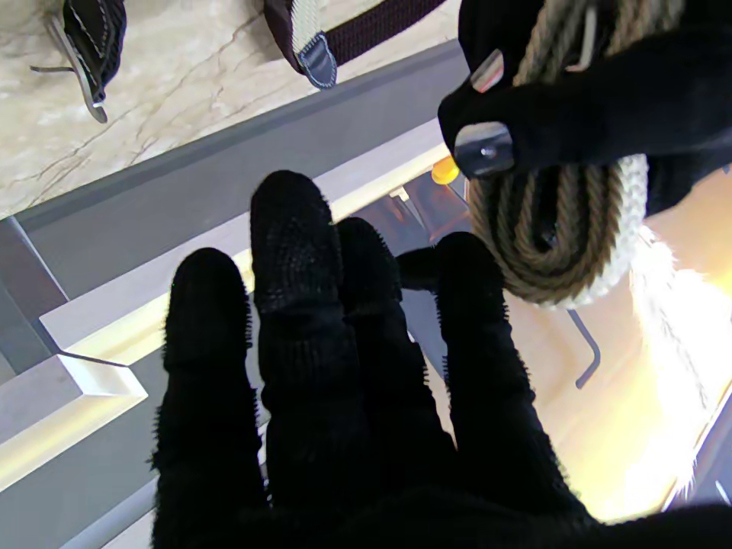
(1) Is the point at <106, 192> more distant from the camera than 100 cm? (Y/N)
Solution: N
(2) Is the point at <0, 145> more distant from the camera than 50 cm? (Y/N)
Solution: N
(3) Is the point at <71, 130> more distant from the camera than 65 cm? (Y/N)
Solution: N
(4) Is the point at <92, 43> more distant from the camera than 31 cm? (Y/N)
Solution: N
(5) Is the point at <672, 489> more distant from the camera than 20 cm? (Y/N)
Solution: Y
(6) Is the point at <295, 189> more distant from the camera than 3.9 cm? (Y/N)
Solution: Y
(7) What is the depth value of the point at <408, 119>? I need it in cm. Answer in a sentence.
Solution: It's about 50.6 cm away.
